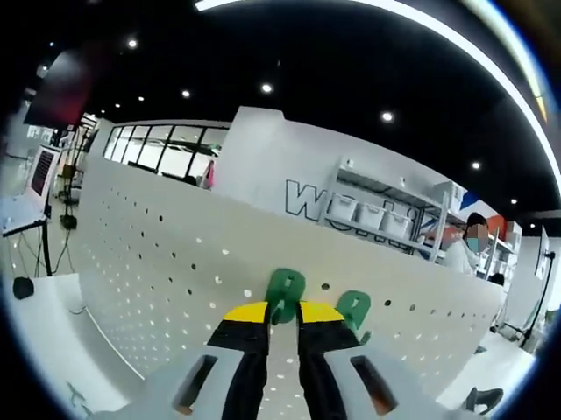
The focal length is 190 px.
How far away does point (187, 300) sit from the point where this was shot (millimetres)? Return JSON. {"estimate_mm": 140}
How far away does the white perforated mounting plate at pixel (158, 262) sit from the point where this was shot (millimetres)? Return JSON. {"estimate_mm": 147}
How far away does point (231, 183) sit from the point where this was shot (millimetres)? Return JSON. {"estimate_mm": 2519}
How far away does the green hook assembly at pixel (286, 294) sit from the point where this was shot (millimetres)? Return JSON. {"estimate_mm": 124}
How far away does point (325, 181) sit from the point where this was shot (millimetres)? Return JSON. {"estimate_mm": 2511}
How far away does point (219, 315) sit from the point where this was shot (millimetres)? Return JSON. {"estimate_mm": 134}
